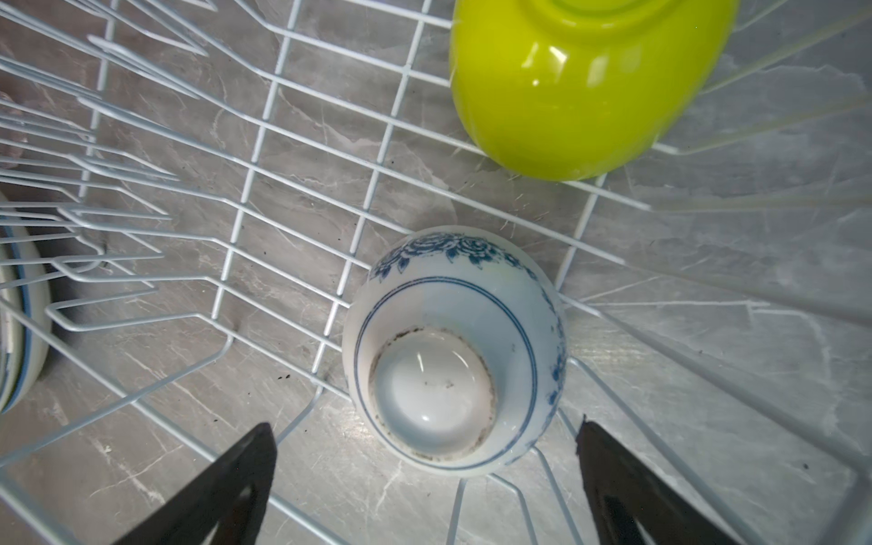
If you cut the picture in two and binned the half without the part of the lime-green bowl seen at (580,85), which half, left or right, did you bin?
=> left
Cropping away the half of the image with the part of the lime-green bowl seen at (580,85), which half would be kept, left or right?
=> left
